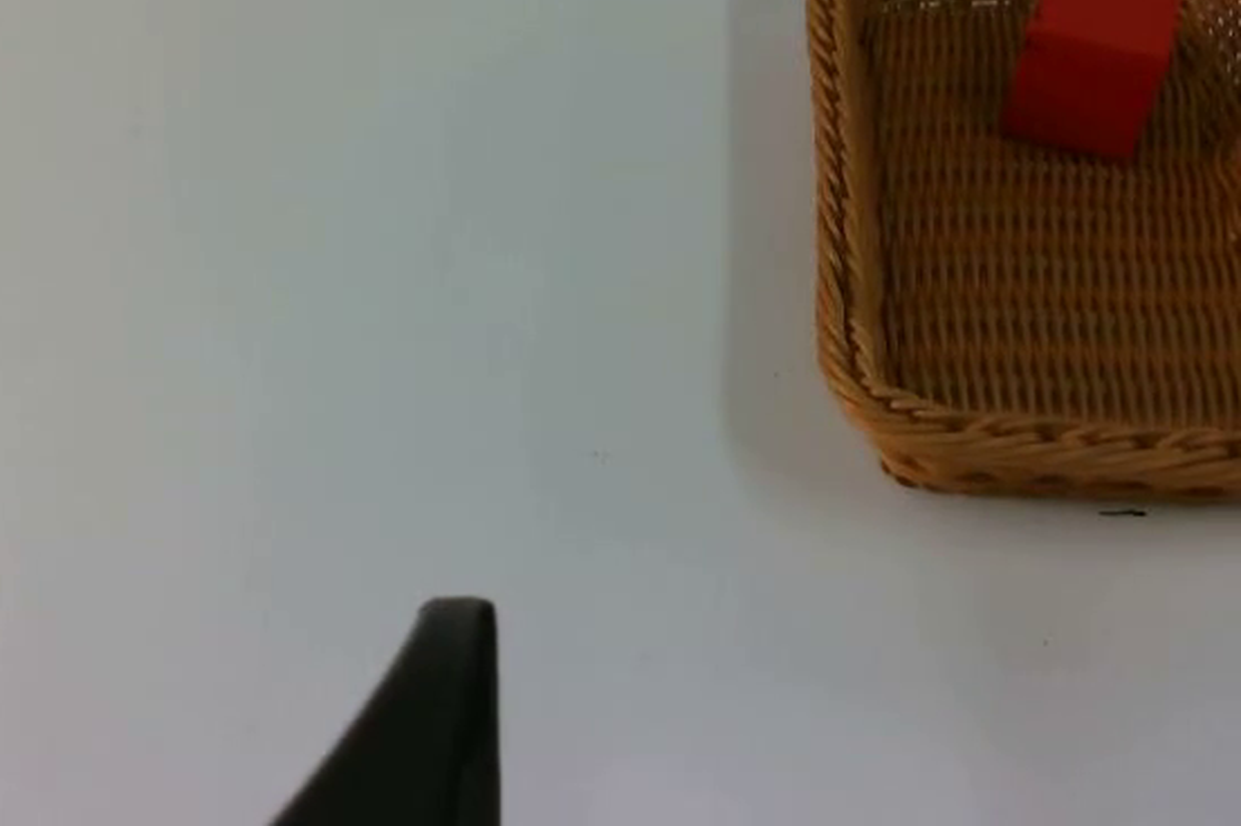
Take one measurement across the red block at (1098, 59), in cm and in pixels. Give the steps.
Actual span ≈ 4.6 cm
Opposite edges: (1027, 39), (1160, 77)
Span in pixels = sqrt((1160 - 1027)^2 + (77 - 39)^2) = 138 px
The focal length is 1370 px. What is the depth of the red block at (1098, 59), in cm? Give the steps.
Depth = focal length * actual span / span in pixels = 1370 * 4.6 / 138 = 45.7 cm
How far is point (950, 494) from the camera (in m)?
0.449
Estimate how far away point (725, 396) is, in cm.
47.9
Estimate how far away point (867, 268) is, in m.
0.439
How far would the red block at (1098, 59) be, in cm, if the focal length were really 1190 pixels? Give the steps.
Depth = focal length * actual span / span in pixels = 1190 * 4.6 / 138 = 39.7 cm
